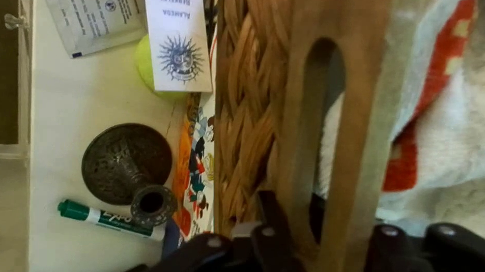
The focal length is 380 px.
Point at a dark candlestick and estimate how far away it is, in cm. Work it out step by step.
Location: (128, 164)
Edge pixels: (114, 205), (159, 133)
Size in the image = √((159 - 114)² + (205 - 133)²) = 85 px
Real size ≈ 9.1 cm
Distance from the camera = focal length × real size / size in the image = 380 × 9.1 / 85 = 40.7 cm
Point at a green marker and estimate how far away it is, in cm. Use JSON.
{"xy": [112, 220], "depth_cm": 40.0}
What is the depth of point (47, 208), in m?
0.38
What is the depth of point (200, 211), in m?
0.35
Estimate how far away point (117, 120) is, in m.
0.37
